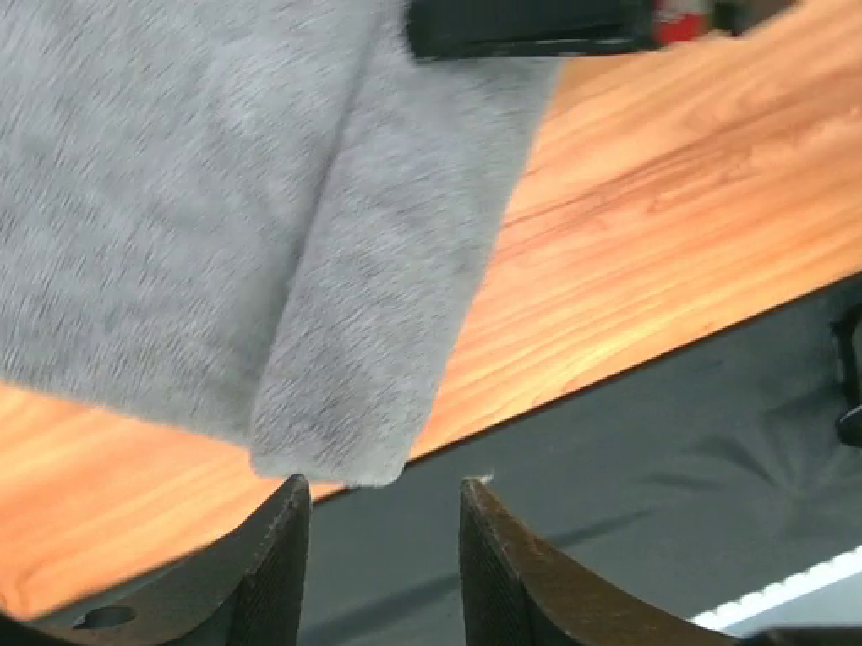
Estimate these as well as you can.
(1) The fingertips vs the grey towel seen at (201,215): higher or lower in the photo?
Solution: lower
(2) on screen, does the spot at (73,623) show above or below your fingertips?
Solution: below
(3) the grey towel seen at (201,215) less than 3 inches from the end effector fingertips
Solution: nope
